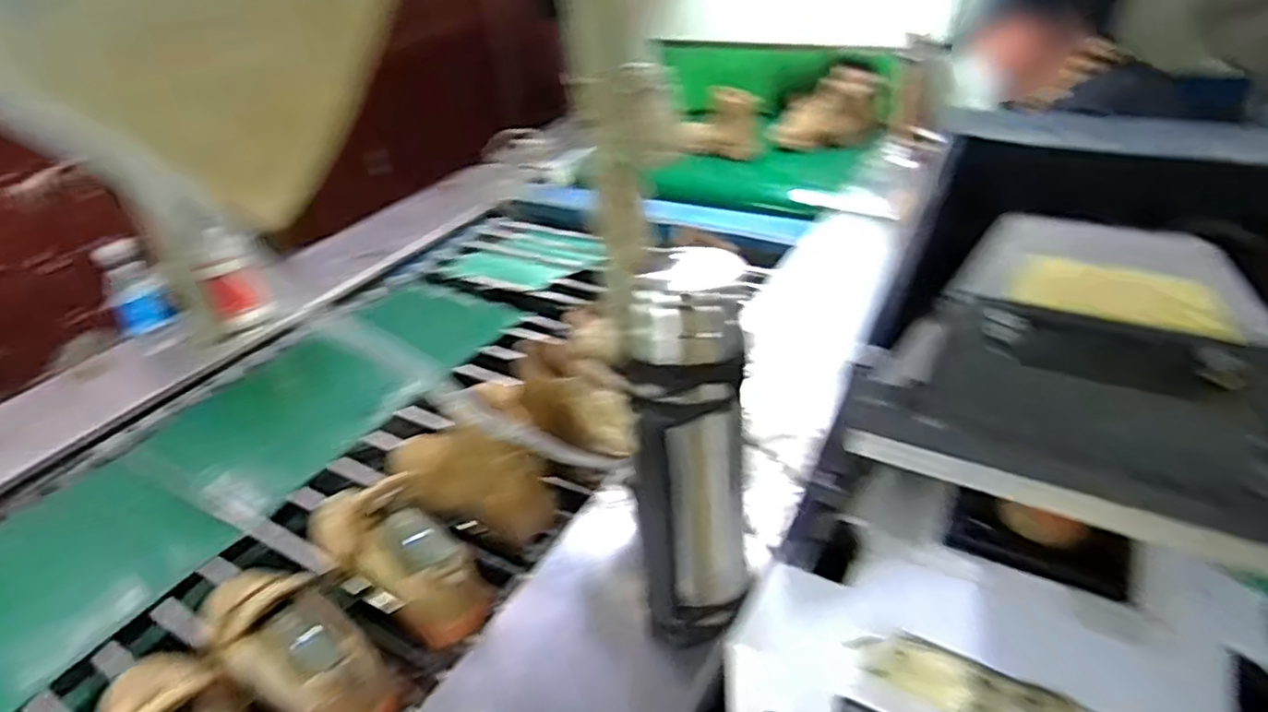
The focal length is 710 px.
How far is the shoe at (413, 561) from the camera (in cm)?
84.1
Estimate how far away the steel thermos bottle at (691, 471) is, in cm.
65.9
